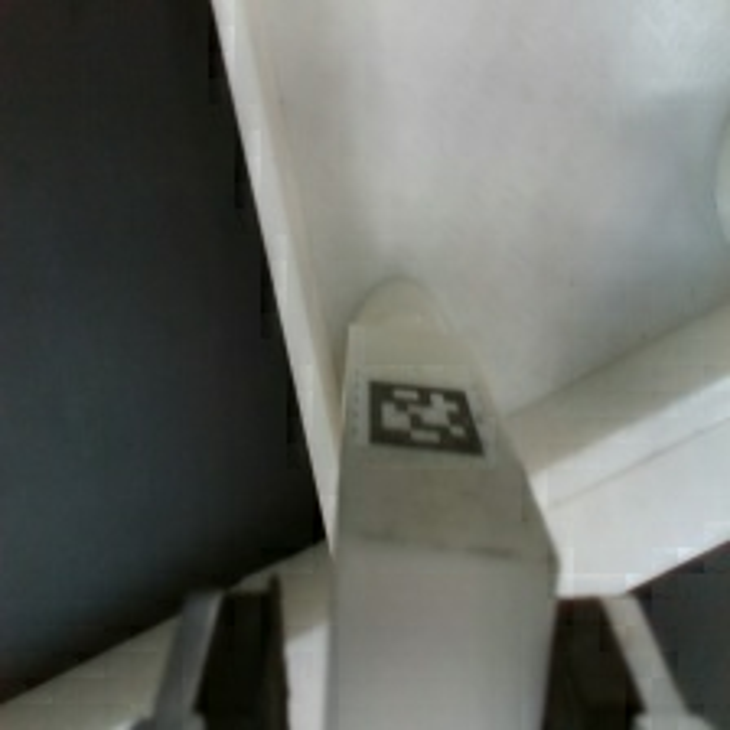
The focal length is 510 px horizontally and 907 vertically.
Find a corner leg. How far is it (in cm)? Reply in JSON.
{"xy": [425, 490], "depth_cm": 8.0}
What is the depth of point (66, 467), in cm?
16.7
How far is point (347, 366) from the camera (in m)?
0.112
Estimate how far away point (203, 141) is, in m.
0.151
